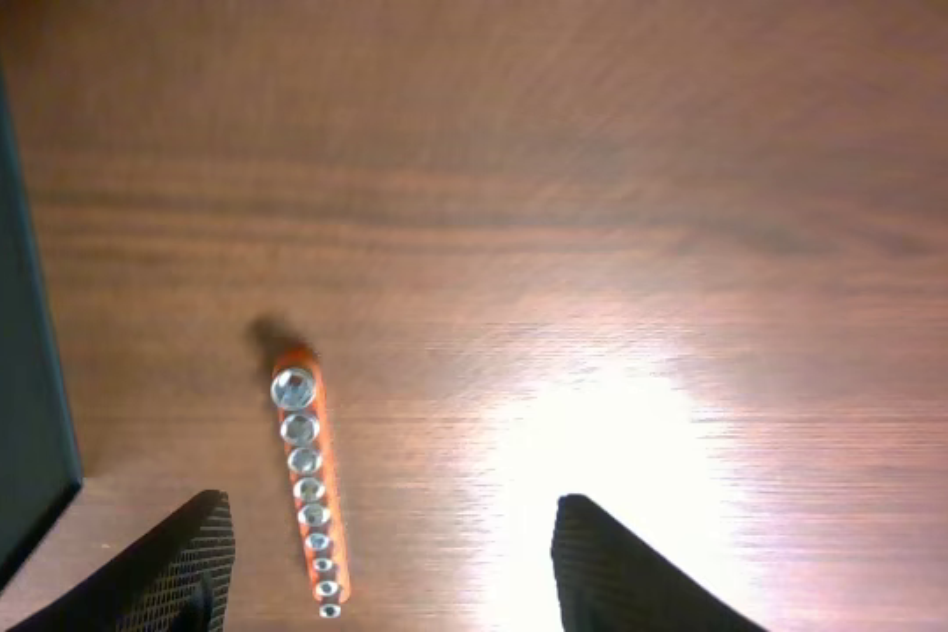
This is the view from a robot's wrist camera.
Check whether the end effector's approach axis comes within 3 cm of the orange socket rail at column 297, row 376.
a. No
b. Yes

a

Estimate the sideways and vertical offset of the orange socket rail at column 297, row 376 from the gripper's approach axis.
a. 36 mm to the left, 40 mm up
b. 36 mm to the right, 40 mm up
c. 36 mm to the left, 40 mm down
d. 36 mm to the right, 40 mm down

c

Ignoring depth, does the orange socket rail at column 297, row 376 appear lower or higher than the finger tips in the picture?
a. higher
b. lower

a

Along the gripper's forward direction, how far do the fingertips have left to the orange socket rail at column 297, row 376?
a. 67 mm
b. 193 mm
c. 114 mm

c

